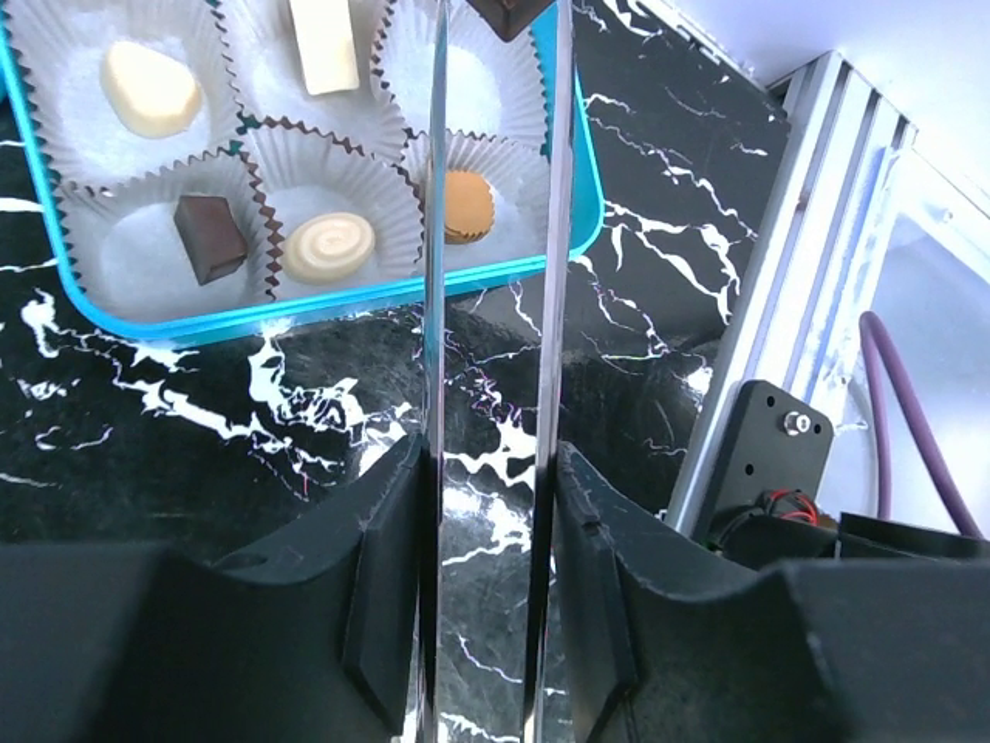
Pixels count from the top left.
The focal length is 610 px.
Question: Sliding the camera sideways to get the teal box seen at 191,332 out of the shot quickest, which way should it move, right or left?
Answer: right

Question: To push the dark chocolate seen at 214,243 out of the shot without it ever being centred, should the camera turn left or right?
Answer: right

